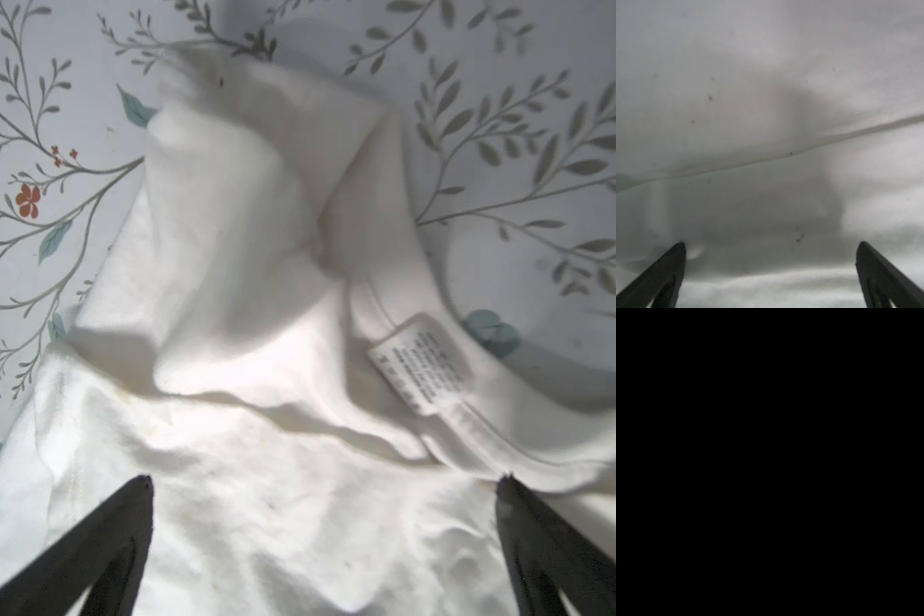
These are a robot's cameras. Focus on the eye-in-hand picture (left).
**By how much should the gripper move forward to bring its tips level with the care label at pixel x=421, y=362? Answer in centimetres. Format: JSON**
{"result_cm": 4.0}

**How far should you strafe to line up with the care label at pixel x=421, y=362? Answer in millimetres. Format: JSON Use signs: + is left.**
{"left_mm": -36}

